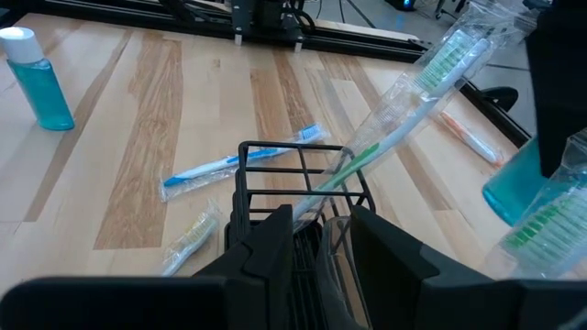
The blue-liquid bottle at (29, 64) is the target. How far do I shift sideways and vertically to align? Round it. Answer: 23 cm left, then 5 cm up.
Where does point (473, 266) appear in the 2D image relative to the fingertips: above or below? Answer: Below.
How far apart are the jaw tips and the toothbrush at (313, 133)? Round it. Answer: 25 cm.
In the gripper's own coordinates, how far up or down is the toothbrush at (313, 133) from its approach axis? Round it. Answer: 3 cm down.
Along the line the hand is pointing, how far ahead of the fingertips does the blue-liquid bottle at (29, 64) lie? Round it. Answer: 16 cm.
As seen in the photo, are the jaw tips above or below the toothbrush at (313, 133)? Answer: Below.
